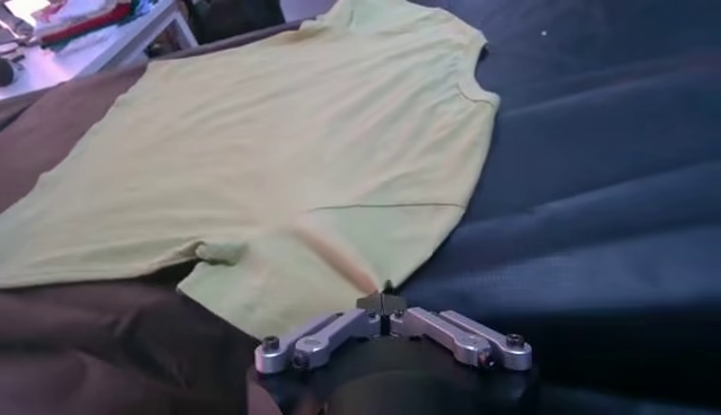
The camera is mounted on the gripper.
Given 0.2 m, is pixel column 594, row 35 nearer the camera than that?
Nope
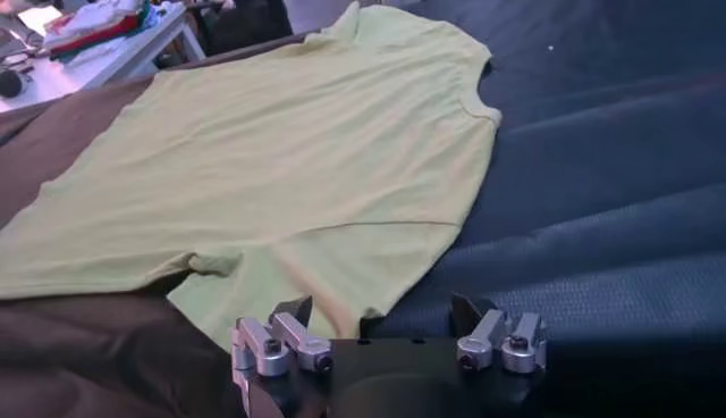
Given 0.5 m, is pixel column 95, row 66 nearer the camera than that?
Nope
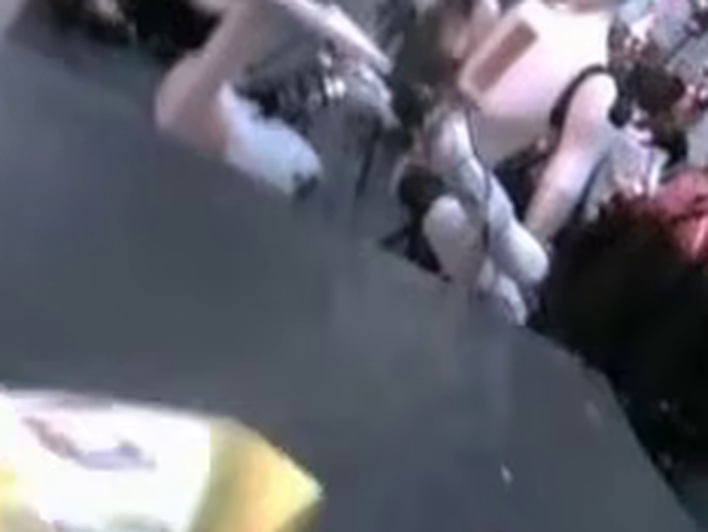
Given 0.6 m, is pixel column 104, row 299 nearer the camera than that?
Yep
